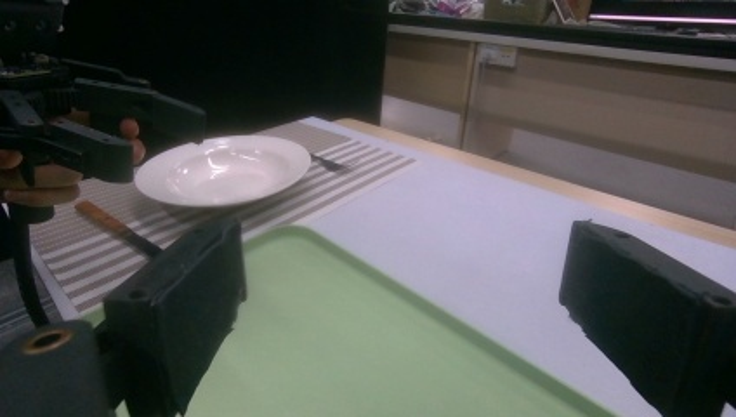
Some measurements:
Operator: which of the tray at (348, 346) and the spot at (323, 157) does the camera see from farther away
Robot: The spot at (323, 157).
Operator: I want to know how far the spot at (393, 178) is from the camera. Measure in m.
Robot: Roughly 0.543 metres.
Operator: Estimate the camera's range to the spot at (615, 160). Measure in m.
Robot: Roughly 1.069 metres.
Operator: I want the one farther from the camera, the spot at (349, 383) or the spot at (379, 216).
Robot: The spot at (379, 216).
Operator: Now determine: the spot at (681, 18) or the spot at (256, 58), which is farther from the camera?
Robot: The spot at (681, 18).
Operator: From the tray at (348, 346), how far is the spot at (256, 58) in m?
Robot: Roughly 0.652 metres.
